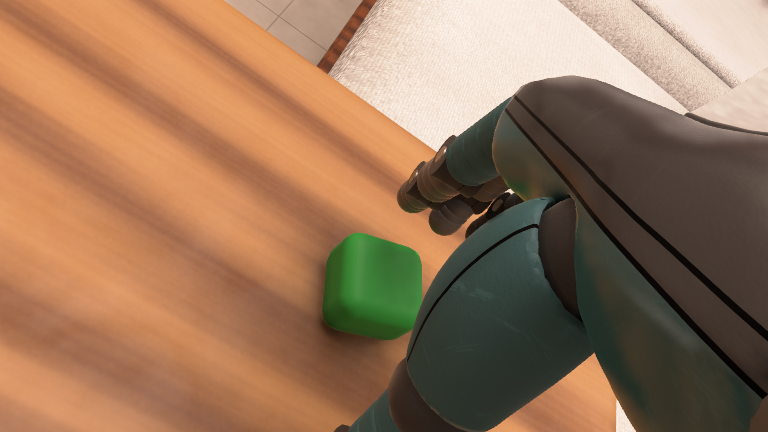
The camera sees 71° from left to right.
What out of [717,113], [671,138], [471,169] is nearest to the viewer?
[671,138]

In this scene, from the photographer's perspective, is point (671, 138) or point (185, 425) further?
point (185, 425)

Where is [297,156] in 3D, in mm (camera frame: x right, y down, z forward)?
(-44, -30, 272)

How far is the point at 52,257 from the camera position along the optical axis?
19.2 centimetres

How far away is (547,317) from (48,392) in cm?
16.6

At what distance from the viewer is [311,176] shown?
0.270 m

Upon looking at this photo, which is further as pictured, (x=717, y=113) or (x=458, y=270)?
(x=717, y=113)

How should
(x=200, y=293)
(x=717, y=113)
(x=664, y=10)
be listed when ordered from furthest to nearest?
(x=664, y=10) > (x=717, y=113) > (x=200, y=293)

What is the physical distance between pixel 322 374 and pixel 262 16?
4.609 feet

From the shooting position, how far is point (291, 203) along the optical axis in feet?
0.841

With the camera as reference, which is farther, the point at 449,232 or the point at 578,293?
the point at 449,232

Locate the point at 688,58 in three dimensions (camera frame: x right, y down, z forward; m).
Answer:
(0.880, -0.455, 1.548)

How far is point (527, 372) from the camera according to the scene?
3.62 inches

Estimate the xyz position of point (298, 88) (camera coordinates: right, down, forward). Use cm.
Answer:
(-4.7, -7.0, 29.4)

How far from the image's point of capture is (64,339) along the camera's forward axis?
18.3 cm

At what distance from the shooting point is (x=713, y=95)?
1.580 m

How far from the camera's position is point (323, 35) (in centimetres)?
154.7

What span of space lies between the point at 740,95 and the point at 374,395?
103.5cm

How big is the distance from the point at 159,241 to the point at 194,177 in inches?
1.39

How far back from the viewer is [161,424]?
7.31 inches

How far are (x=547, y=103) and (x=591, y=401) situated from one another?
23.8 centimetres

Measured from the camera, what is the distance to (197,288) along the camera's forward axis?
21.4 cm
